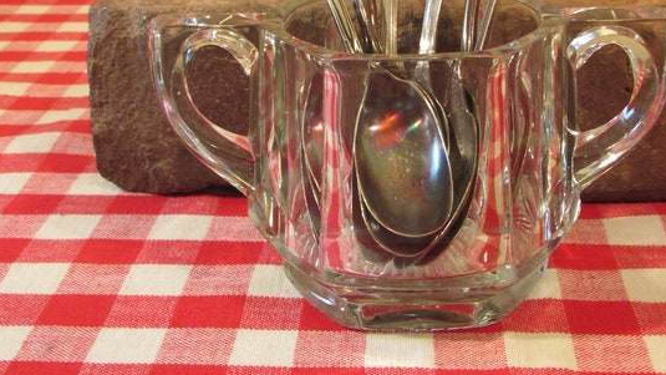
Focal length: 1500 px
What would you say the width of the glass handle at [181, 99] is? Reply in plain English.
The width across the glass handle at [181, 99] works out to 32 mm.
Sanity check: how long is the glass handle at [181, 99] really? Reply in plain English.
The object referred to as the glass handle at [181, 99] is roughly 60 mm long.
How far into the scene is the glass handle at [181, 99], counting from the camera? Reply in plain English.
The camera depth at the glass handle at [181, 99] is 484 mm.
